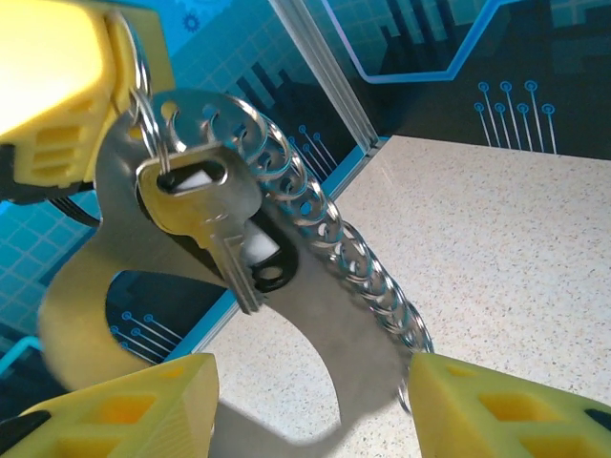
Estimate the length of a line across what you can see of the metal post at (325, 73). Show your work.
Physical size ≈ 5.4 cm
Opposite edges: (317, 79), (339, 66)
Apparent size = √((339 - 317)² + (79 - 66)²) = 26 px
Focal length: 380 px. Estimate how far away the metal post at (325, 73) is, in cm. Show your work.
Depth = focal length × physical size / apparent size = 380 × 5.4 / 26 = 78.9 cm
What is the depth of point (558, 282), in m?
0.46
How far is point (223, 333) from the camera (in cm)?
74.3
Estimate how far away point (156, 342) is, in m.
0.79
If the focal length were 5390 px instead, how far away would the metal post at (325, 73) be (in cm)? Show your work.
Depth = focal length × physical size / apparent size = 5390 × 5.4 / 26 = 1119.5 cm
